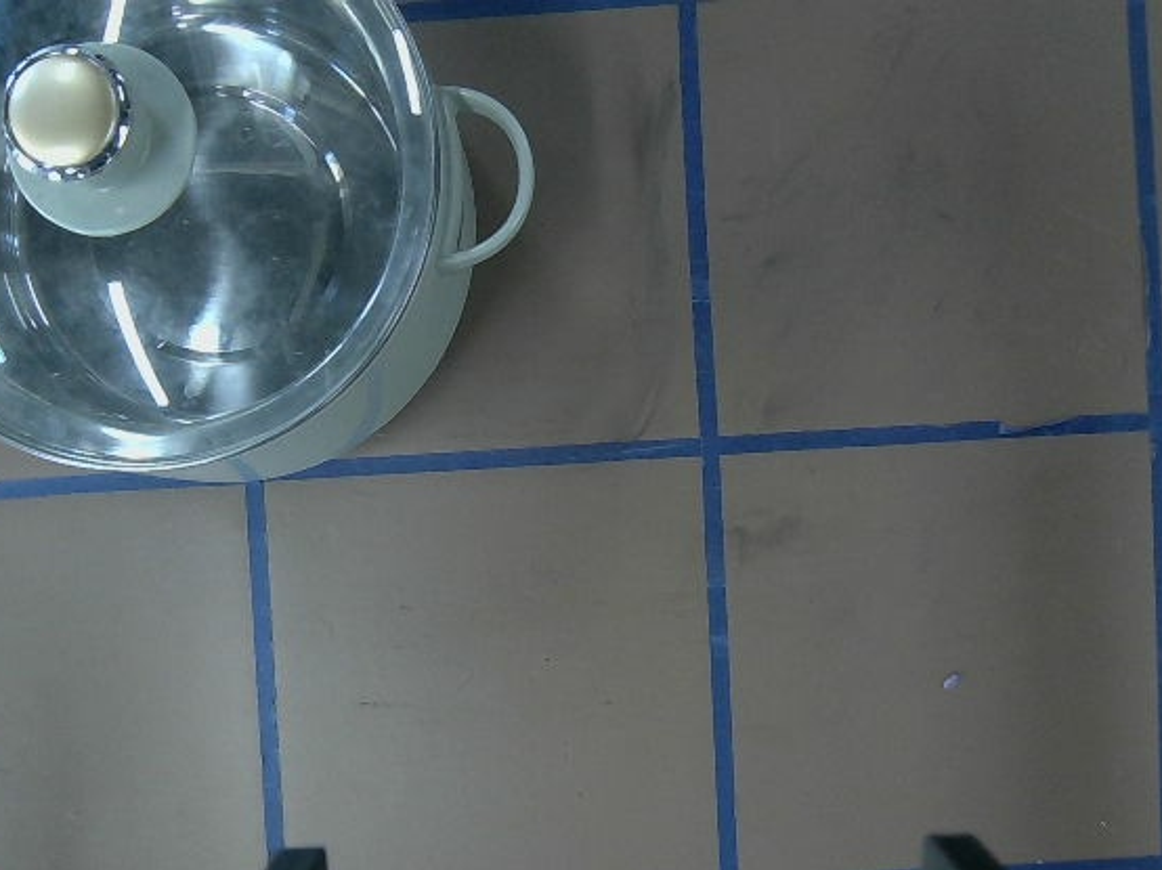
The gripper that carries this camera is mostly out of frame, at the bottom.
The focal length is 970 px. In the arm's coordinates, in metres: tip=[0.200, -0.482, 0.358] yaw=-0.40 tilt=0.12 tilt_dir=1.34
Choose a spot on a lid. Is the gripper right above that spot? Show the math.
Lid: at (175, 340)
Where the gripper would land: (585, 626)
Error right in the image ≈ -0.189 m
Error up in the image ≈ 0.142 m
Image right, in the arm's axes = (cos(yaw), sin(yaw)) = (cos(-0.40), sin(-0.40)) = (0.921, -0.389)
Image up, in the arm's axes = (-sin(yaw), cos(yaw)) = (0.389, 0.921)
Move = error right × image right + error up × image up = -0.189 × (0.921, -0.389) + 0.142 × (0.389, 0.921) = (-0.119, 0.204) m
New position = tip + move = (0.200, -0.482) + (-0.119, 0.204) = (0.081, -0.278) m
Distance to move = √((-0.119)² + 0.204²) = 0.236 m
Lined up (within 0.02 m)? 0.236 ≥ 0.02, so no
